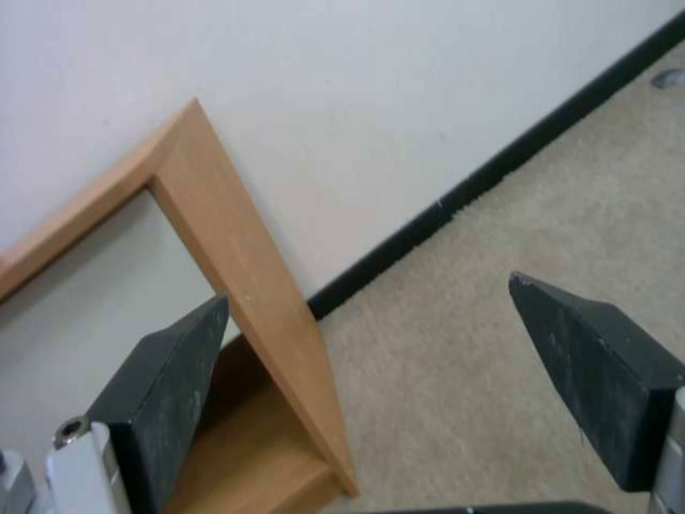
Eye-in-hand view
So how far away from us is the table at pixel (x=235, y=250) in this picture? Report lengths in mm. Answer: Approximately 458 mm
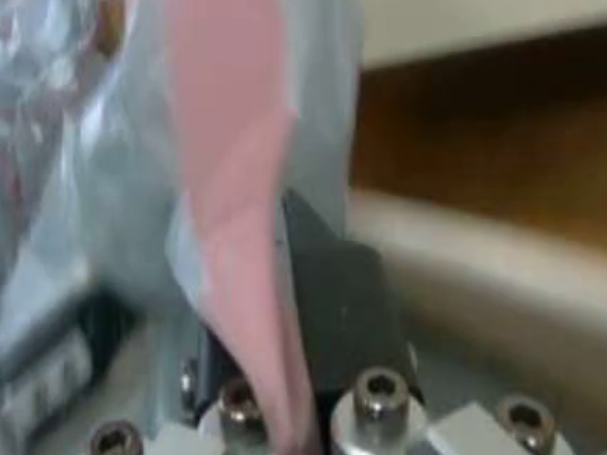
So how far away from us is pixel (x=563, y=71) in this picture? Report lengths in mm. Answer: Approximately 681 mm
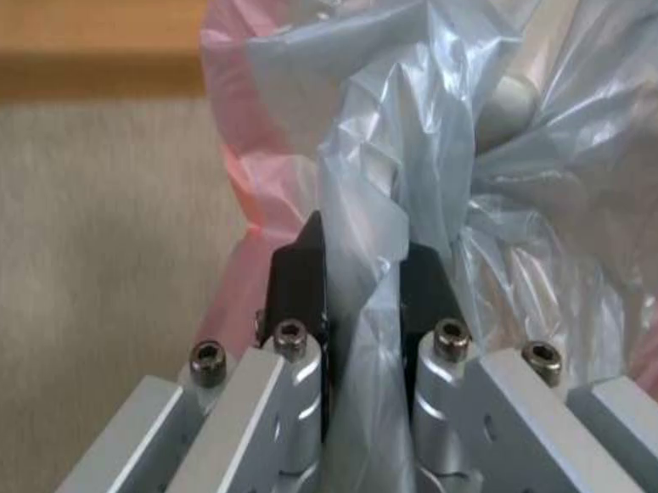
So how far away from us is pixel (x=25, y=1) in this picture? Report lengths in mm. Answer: Approximately 346 mm
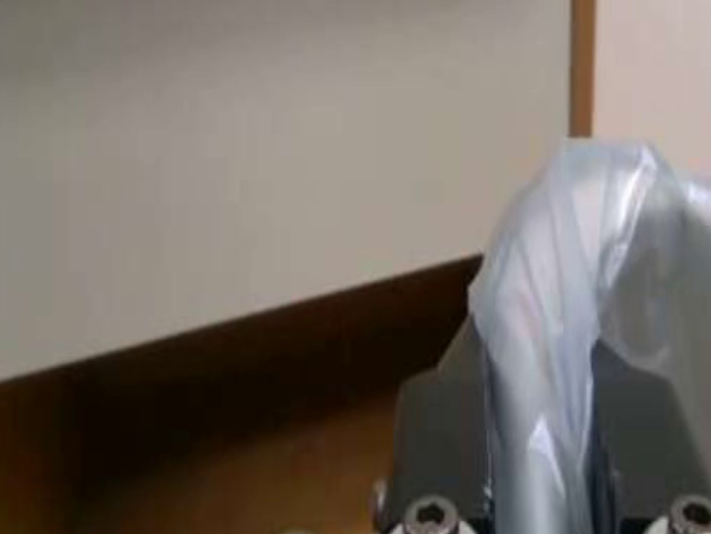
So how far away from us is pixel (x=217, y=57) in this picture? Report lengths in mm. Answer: Approximately 323 mm
